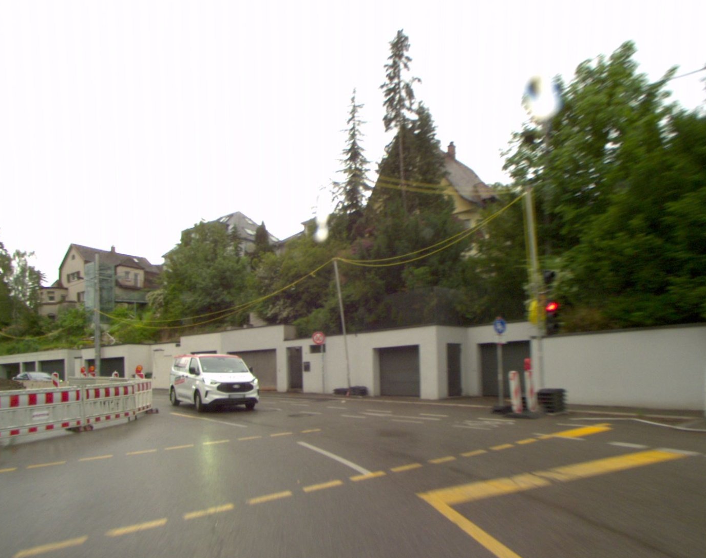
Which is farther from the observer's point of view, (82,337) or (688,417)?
(82,337)

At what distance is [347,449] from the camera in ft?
26.9

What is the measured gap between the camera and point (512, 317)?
20695 mm

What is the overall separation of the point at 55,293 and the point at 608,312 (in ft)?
220

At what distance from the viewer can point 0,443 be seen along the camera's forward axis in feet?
29.2

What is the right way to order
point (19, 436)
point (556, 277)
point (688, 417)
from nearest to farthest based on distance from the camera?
point (19, 436)
point (688, 417)
point (556, 277)

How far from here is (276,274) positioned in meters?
31.2

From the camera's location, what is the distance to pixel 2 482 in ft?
21.2

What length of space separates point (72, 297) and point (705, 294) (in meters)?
68.5

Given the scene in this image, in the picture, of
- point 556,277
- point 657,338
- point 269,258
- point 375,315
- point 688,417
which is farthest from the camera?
point 269,258

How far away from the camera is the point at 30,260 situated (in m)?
58.4

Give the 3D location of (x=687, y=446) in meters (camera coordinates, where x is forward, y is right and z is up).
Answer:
(7.54, 5.57, -2.79)

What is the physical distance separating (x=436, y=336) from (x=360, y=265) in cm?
546

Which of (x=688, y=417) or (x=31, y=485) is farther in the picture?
(x=688, y=417)

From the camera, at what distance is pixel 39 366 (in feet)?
134

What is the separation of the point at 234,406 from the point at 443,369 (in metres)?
7.80

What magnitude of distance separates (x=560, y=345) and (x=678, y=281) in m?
3.23

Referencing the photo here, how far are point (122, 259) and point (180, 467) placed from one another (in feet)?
215

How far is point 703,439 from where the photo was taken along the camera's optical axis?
7976 millimetres

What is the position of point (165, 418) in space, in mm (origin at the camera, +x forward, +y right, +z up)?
(13729, -5801, -4284)

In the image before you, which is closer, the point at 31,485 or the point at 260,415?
the point at 31,485

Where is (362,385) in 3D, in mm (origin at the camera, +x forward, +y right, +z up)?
(19955, 394, -4692)

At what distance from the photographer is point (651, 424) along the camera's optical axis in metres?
10.4
